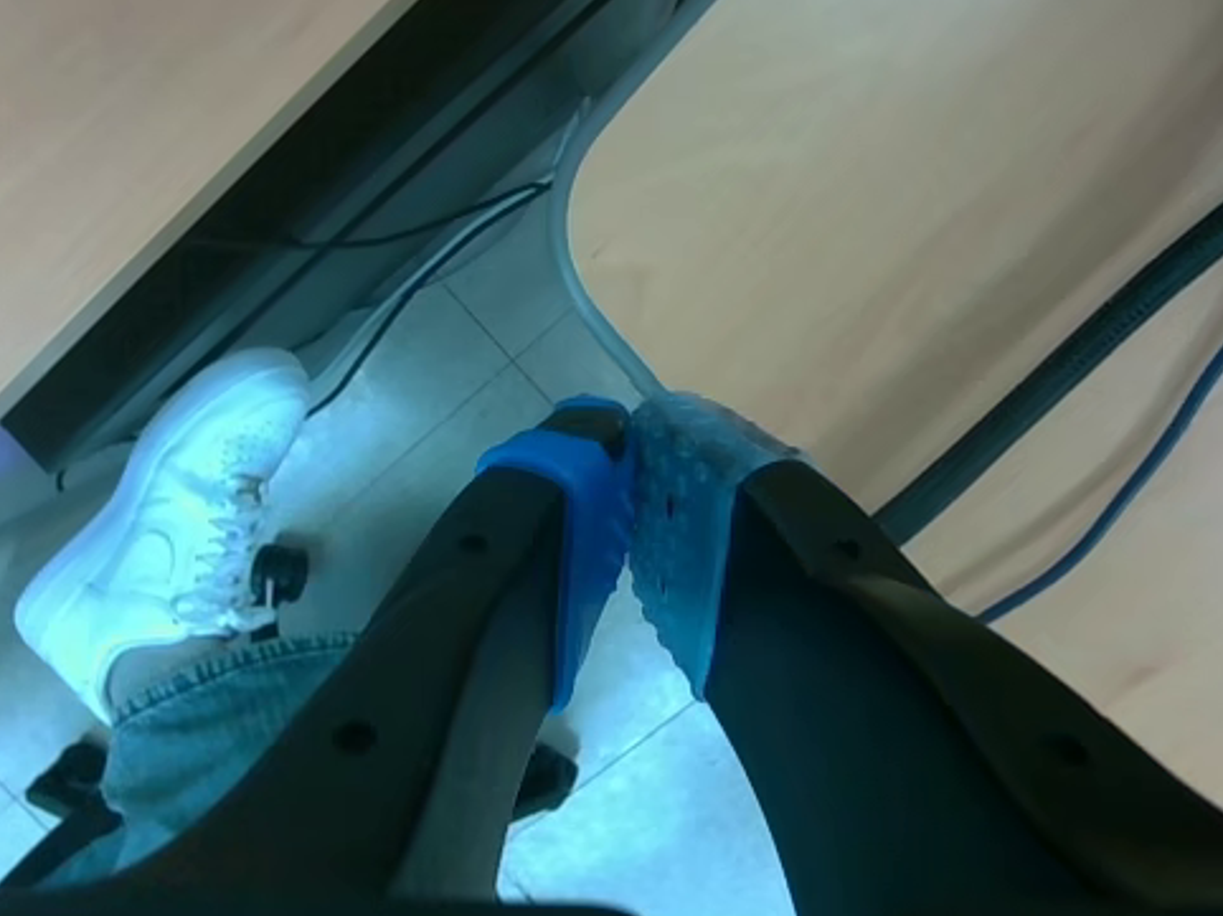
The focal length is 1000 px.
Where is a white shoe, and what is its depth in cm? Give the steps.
Position in the image: (158, 569)
Edge pixels: (81, 696), (306, 393)
Size in the image = √((306 - 81)² + (696 - 393)²) = 377 px
True size ≈ 25.2 cm
Distance from the camera = focal length · true size / size in the image = 1000 · 25.2 / 377 = 66.8 cm
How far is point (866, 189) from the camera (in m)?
0.361
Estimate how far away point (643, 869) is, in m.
1.297
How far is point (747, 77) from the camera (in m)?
0.357
